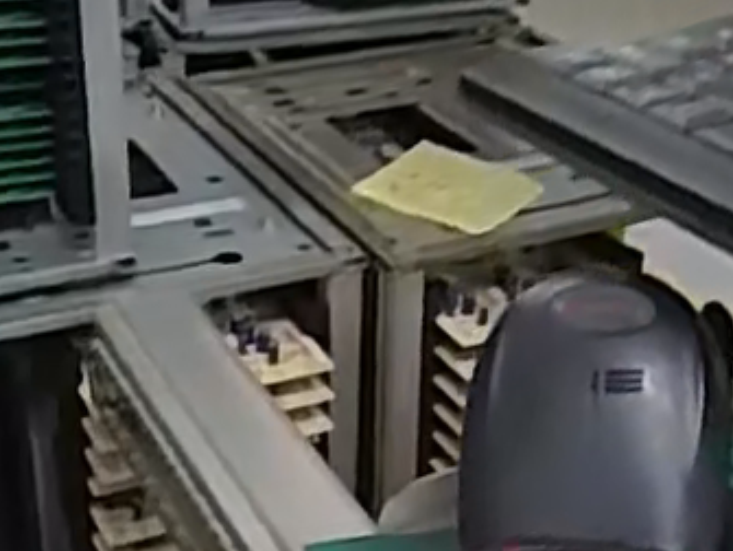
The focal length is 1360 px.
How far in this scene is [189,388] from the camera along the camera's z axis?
0.585 m

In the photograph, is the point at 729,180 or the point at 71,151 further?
the point at 71,151

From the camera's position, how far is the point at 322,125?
94.2 cm

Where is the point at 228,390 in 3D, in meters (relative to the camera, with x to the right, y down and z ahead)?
(-0.059, 0.049, 0.577)

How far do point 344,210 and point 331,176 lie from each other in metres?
0.045

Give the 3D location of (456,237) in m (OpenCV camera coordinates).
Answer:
(0.053, -0.022, 0.801)

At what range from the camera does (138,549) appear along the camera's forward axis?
29.45 inches

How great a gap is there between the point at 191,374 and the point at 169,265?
19.2cm

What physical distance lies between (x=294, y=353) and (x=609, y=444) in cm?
43.5

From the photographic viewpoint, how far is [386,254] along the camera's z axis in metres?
0.787

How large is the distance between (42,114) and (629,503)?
0.470 m

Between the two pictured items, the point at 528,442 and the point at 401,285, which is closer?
the point at 528,442

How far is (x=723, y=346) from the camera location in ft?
1.291

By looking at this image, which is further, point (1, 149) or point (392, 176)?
point (392, 176)

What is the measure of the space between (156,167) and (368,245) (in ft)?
0.592

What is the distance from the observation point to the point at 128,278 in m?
0.734

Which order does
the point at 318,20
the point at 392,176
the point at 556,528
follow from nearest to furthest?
the point at 556,528 → the point at 392,176 → the point at 318,20

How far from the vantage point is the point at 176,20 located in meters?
1.156

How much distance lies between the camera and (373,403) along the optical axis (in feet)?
2.674

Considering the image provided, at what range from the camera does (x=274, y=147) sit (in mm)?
930

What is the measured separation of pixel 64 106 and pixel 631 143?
42.5cm

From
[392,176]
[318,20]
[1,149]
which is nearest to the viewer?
[1,149]

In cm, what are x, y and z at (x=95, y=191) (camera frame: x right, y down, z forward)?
(-14.5, -4.5, 72.8)
